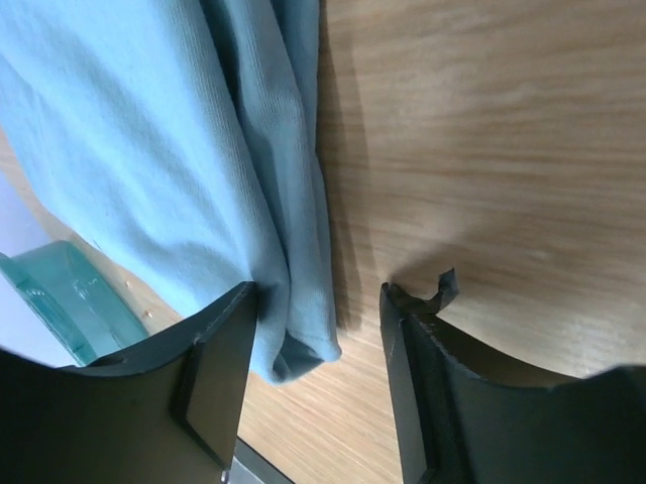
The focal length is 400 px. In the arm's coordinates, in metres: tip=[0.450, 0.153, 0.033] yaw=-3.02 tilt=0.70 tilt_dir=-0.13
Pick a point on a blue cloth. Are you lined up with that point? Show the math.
Blue cloth: pixel (157, 120)
Spot straight below the gripper: (317, 289)
Offset right in the picture ≈ -0.064 m
Offset up in the picture ≈ 0.053 m
Picture right, in the arm's axes = (cos(yaw), sin(yaw)) = (cos(-3.02), sin(-3.02)) = (-0.993, -0.121)
Picture up, in the arm's axes = (-sin(yaw), cos(yaw)) = (0.121, -0.993)
Move = offset right × picture right + offset up × picture up = -0.064 × (-0.993, -0.121) + 0.053 × (0.121, -0.993) = (0.070, -0.045) m
Goal = tip + move = (0.450, 0.153) + (0.070, -0.045) = (0.520, 0.108) m
Distance to move = √(0.070² + (-0.045)²) = 0.083 m
Lined up (within 0.02 m)? 0.083 ≥ 0.02, so no
